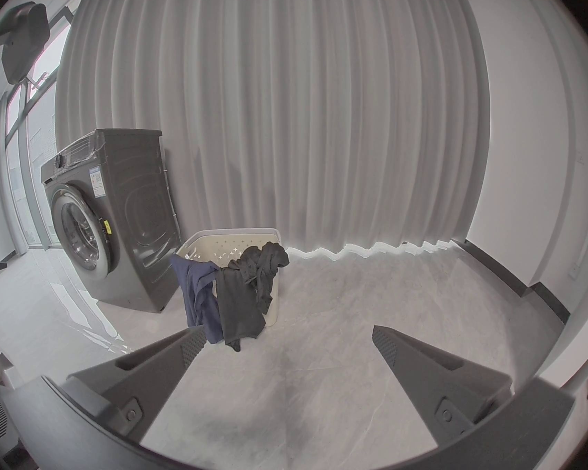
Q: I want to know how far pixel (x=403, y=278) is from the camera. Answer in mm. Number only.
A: 982
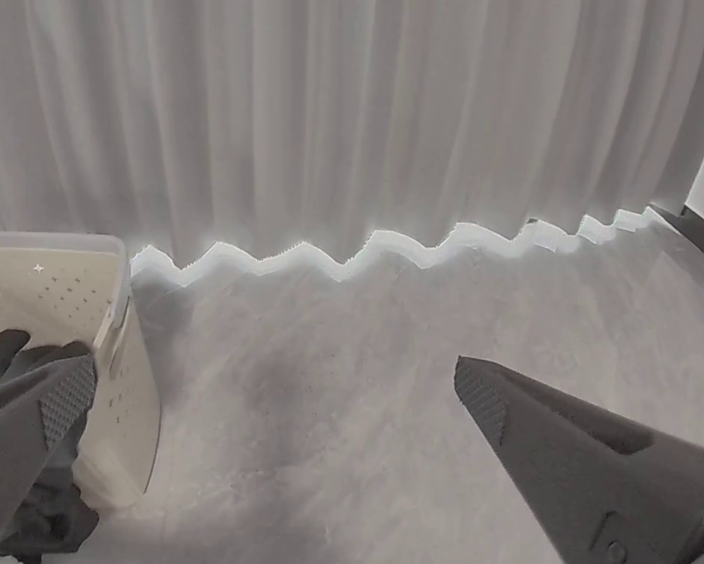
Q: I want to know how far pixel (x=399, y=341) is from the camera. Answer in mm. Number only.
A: 851
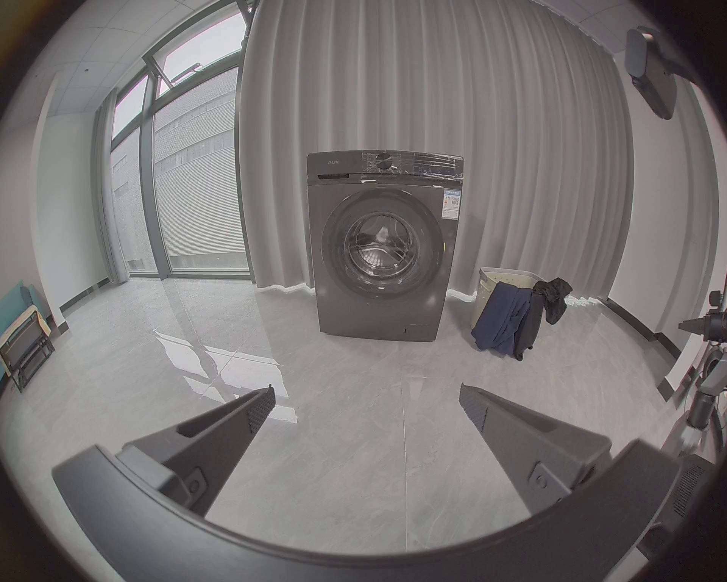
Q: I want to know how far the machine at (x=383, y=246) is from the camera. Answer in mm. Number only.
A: 792
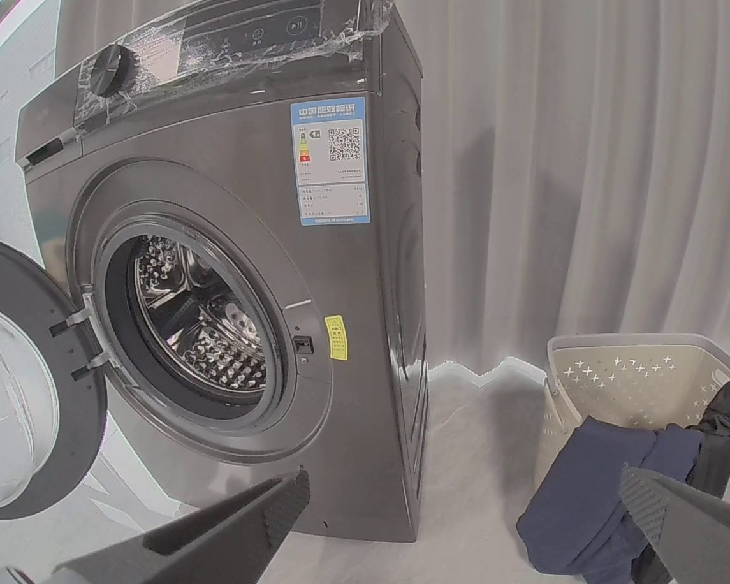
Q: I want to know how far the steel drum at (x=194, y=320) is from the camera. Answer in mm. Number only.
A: 761
